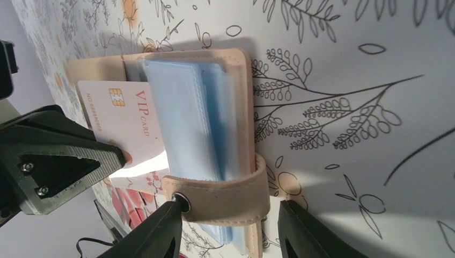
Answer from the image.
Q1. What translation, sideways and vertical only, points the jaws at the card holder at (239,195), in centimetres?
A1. right by 0.2 cm, up by 1.4 cm

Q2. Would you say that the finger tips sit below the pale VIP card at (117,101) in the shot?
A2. yes

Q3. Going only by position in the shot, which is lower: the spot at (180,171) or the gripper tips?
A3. the gripper tips

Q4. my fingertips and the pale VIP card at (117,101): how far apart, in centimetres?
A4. 9.8 cm

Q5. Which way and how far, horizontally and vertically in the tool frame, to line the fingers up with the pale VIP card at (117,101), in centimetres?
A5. left by 7.2 cm, up by 2.7 cm

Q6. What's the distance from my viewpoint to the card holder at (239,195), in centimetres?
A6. 8.4 cm

